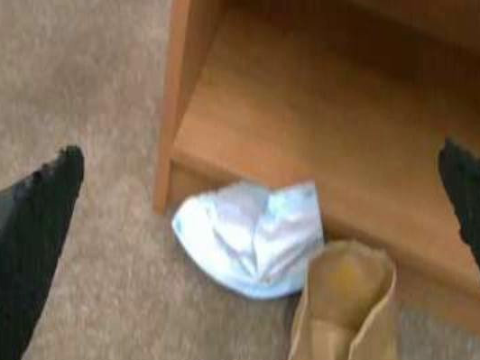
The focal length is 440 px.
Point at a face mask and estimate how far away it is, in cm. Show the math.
Location: (252, 237)
Opposite edges: (178, 241), (323, 241)
Span in the image = 323 - 178 = 145 px
Real span ≈ 12.9 cm
Distance = focal length * real span / span in the image = 440 * 12.9 / 145 = 39.1 cm
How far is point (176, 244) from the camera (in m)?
0.423
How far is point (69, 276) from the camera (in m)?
0.383
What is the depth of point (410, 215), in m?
0.407
